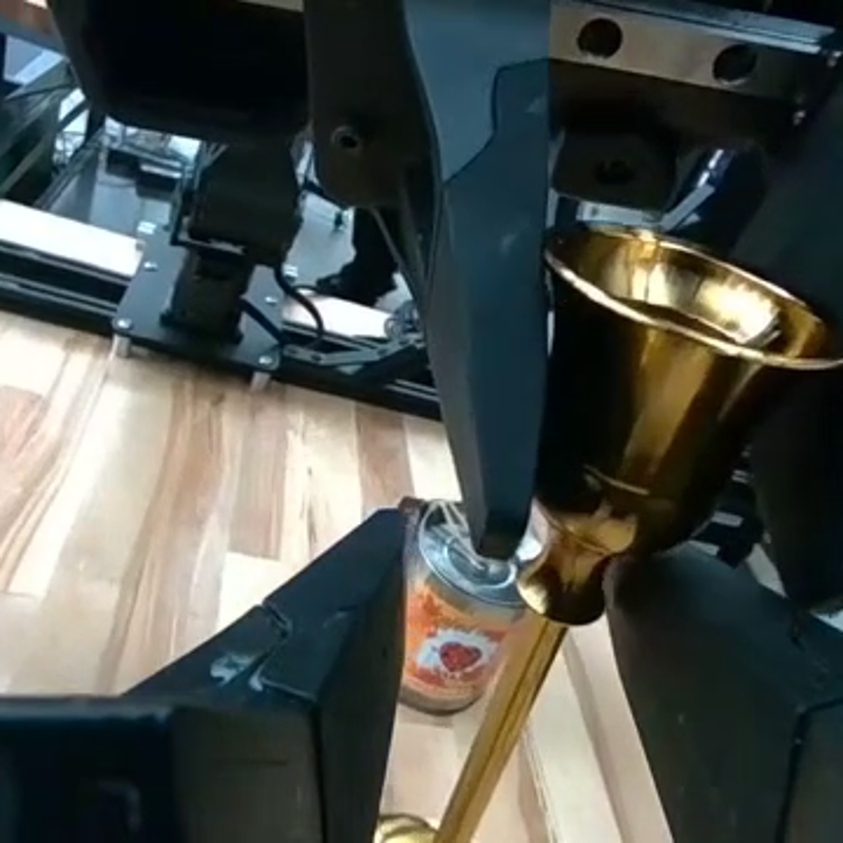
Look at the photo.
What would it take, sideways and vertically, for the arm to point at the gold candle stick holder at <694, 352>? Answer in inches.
0.5 in right, then 1.5 in up

